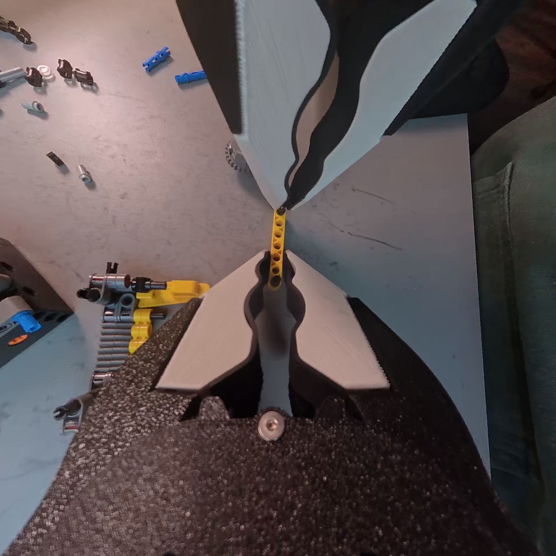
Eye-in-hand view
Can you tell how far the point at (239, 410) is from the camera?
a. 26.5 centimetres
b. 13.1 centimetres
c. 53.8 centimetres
b
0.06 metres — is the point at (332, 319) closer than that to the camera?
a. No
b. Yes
a
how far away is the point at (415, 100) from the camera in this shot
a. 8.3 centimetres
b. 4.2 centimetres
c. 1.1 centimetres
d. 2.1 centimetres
a
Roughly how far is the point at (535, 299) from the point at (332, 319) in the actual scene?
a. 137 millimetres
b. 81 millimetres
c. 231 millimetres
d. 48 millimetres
a
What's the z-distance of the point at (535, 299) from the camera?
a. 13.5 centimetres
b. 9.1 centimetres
a
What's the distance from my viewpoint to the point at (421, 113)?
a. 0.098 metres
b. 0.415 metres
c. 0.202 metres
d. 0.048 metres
c
